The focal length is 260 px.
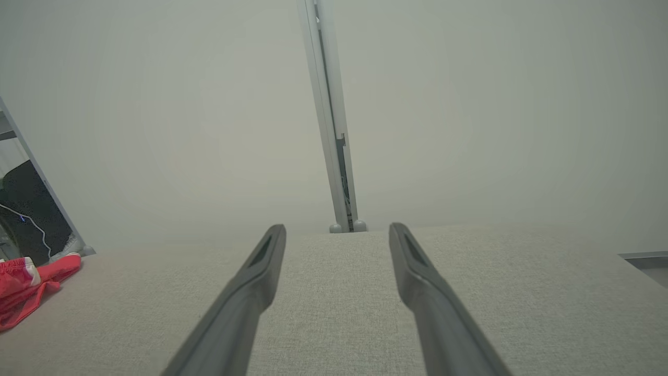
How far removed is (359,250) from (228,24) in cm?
62.4

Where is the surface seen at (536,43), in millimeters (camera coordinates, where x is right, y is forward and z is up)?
(446, 547, 361)

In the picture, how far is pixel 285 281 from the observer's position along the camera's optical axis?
0.358m

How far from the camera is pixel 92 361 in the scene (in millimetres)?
274

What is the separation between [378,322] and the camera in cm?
27.3

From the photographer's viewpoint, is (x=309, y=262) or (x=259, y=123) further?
(x=259, y=123)

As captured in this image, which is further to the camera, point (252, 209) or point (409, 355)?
point (252, 209)

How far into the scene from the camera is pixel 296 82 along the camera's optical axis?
64.5 centimetres

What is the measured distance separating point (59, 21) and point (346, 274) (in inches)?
39.70

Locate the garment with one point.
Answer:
(29,285)

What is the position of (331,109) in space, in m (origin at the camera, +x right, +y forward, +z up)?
(-0.006, 0.672, 0.256)

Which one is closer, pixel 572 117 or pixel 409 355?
pixel 409 355

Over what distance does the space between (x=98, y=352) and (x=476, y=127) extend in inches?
31.57

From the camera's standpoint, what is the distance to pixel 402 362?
0.230m

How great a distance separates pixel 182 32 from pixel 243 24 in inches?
6.46

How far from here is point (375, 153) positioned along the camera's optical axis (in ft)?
2.272

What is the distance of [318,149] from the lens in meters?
0.702

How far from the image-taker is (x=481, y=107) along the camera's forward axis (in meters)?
0.612
